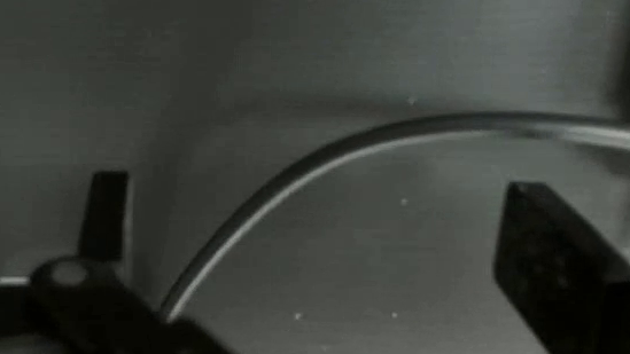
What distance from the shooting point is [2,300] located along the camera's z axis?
0.117m

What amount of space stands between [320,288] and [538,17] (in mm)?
84

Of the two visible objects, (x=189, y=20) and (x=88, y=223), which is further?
(x=189, y=20)

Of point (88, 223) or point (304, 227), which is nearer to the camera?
point (88, 223)

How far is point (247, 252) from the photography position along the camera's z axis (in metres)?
0.218

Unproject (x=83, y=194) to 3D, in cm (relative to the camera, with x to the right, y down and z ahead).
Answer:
(-5.9, 0.5, 20.9)

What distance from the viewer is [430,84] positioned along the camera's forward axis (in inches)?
7.96

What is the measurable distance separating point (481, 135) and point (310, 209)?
0.044 metres

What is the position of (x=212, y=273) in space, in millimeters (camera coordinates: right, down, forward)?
(-27, 25, 220)

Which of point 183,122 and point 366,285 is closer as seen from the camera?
point 183,122

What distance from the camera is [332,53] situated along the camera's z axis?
198 mm

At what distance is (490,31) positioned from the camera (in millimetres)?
198

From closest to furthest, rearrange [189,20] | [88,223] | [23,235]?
1. [88,223]
2. [189,20]
3. [23,235]

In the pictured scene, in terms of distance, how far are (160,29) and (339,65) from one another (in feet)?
0.140

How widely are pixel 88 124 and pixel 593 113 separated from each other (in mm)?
118

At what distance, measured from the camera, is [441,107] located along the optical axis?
20.5 cm

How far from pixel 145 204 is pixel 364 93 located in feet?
0.201

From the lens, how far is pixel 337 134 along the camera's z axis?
20.6 cm

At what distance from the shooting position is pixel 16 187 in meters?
0.208

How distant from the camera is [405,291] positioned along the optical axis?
224 millimetres

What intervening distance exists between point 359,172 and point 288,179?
0.68 inches

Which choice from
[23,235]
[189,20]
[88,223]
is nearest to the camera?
[88,223]

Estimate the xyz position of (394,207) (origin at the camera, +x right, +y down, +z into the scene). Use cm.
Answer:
(1.9, 0.7, 21.5)
